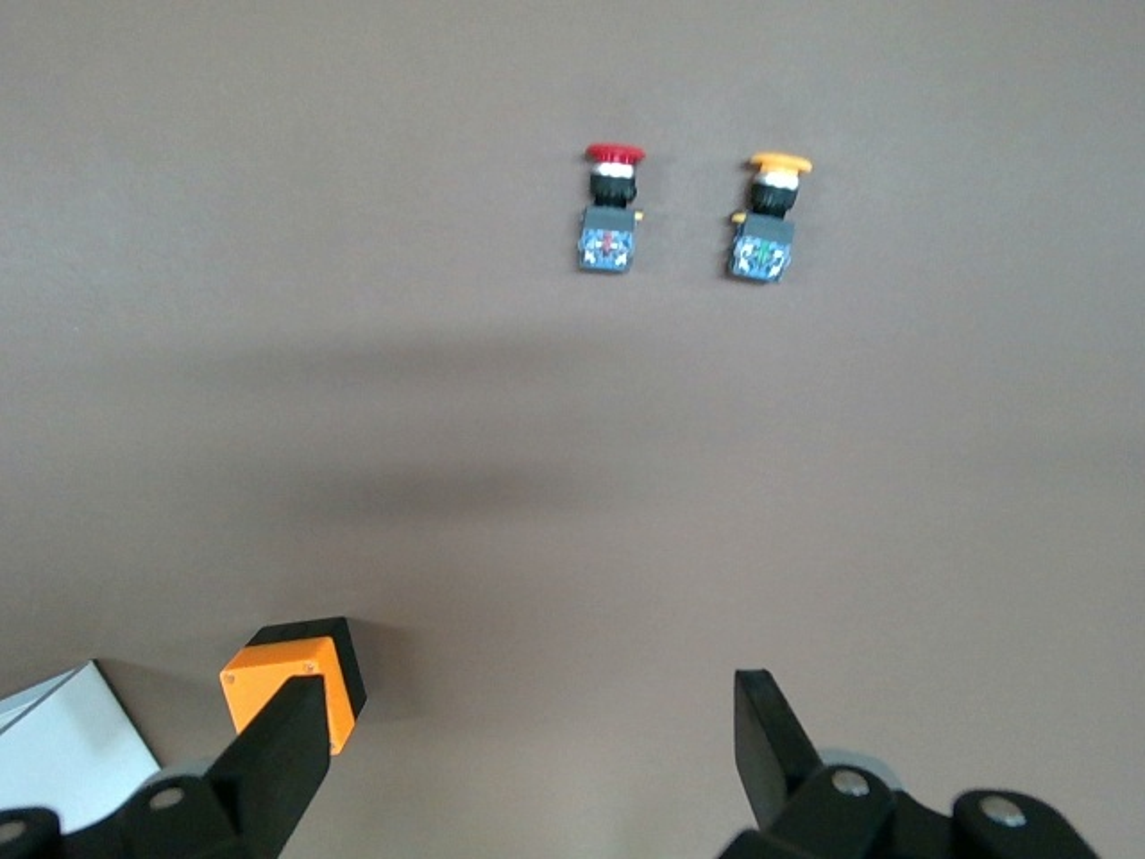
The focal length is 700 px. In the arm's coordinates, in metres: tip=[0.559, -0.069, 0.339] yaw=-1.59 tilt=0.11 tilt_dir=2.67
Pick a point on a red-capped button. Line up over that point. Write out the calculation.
Red-capped button: pixel (610, 153)
Spot straight below the gripper: (578, 415)
Gap right in the image ~ 0.024 m
Gap up in the image ~ 0.172 m
Image right, in the arm's axes = (cos(yaw), sin(yaw)) = (cos(-1.59), sin(-1.59)) = (-0.019, -1.000)
Image up, in the arm's axes = (-sin(yaw), cos(yaw)) = (1.000, -0.019)
Move = gap right * image right + gap up * image up = 0.024 * (-0.019, -1.000) + 0.172 * (1.000, -0.019) = (0.172, -0.027) m
New position = tip + move = (0.559, -0.069) + (0.172, -0.027) = (0.731, -0.096) m
Length of the move = sqrt(0.172**2 + (-0.027)**2) = 0.174 m
Lined up already (within 0.02 m)? 0.174 >= 0.02, so no
